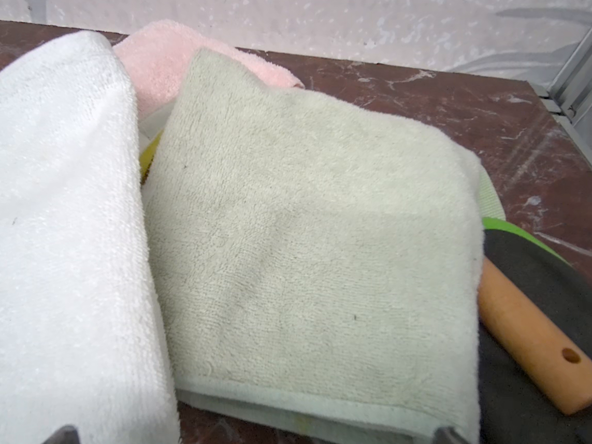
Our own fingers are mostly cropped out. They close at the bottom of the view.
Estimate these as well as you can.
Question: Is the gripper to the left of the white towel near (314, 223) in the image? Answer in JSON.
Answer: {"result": true}

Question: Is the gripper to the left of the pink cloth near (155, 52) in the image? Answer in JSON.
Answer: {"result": false}

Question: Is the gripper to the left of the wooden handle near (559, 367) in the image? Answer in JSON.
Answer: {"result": true}

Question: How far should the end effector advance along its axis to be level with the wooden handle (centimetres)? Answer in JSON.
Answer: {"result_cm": 5.2}

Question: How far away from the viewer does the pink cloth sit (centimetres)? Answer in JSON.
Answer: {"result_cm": 29.5}

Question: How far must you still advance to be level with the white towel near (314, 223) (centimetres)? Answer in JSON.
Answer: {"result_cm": 10.5}

